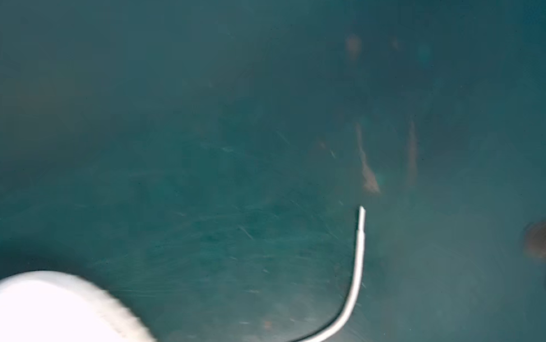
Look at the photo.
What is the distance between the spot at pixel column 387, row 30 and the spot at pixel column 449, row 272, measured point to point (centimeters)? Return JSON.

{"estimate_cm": 19.9}

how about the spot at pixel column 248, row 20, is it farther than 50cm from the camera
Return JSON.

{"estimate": false}

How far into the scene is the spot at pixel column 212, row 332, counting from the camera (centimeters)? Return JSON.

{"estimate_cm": 24.9}

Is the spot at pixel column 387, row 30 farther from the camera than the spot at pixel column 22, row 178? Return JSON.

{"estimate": true}

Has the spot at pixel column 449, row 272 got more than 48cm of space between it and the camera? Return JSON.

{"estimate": false}

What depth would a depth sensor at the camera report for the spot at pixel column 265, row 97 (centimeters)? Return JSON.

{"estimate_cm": 29.3}

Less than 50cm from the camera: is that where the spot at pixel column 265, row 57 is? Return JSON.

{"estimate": true}

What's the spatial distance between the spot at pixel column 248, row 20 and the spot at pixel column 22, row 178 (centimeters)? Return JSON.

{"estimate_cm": 18.6}

